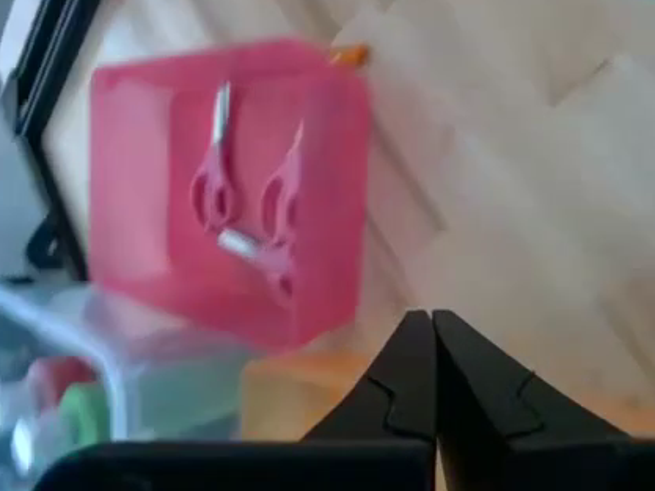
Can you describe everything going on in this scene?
A pink bin holding several pink-handled scissors sits on a pale, wood-like surface, with a small orange item poking out by its top corner. Below it are a clear container with red and green items inside and something yellowish-orange. Dark gripper fingers reach in from the bottom edge, and a black frame-like object is at the upper left.
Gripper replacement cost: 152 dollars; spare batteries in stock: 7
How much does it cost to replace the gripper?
152 dollars
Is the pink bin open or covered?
It is open.
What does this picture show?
It shows a slightly blurry view past a black gripper of a pink bin with scissors in it, beside other containers on a light surface.
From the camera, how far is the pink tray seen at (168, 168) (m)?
roughly 0.490 m
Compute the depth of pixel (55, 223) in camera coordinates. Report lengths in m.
roughly 0.638 m
